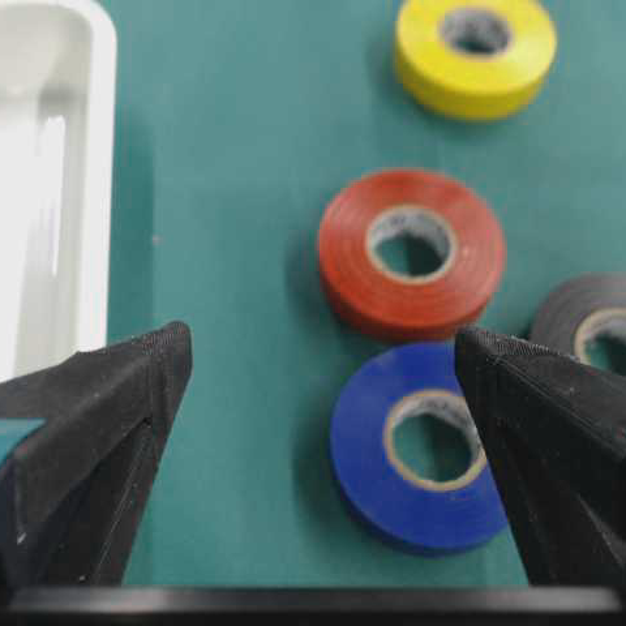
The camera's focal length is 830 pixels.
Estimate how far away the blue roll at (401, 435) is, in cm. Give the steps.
Physical size: about 7.3 cm
Edges: (377, 356), (438, 552)
Apparent size = sqrt((438 - 377)^2 + (552 - 356)^2) = 205 px
Depth = focal length * physical size / apparent size = 830 * 7.3 / 205 = 29.6 cm
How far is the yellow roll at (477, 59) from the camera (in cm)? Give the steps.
Physical size: about 7.2 cm
Edges: (395, 59), (552, 59)
Apparent size = 552 - 395 = 157 px
Depth = focal length * physical size / apparent size = 830 * 7.2 / 157 = 38.1 cm
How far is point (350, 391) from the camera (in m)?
0.303
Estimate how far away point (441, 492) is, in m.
0.286
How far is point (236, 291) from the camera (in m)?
0.341
